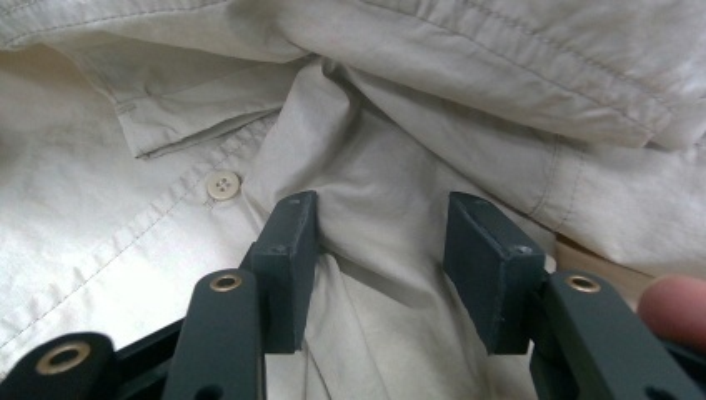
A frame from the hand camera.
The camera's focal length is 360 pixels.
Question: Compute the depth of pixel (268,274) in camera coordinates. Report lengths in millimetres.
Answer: 71 mm

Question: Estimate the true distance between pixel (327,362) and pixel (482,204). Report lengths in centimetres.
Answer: 5.6 cm

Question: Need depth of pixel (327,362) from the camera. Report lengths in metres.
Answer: 0.092 m

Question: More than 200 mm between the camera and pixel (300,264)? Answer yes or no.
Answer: no

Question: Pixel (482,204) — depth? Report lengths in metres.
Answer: 0.090 m

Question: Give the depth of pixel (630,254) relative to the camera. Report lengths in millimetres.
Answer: 85 mm

